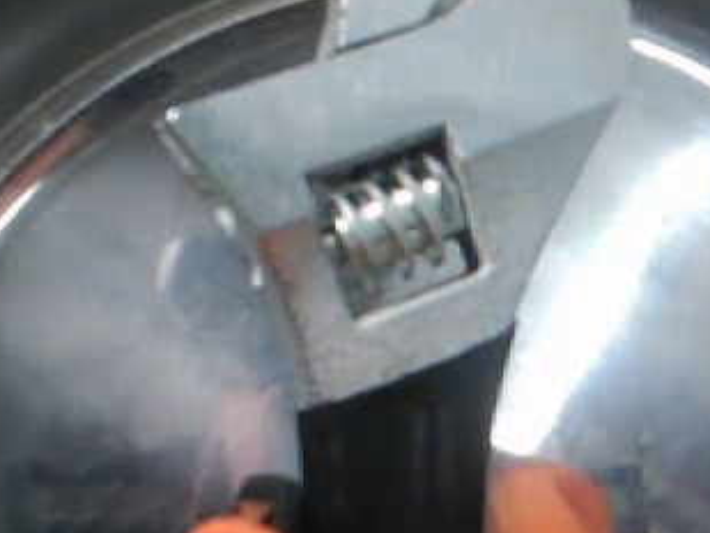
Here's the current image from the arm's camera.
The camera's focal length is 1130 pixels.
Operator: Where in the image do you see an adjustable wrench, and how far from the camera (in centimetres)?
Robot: column 428, row 143, 11 centimetres
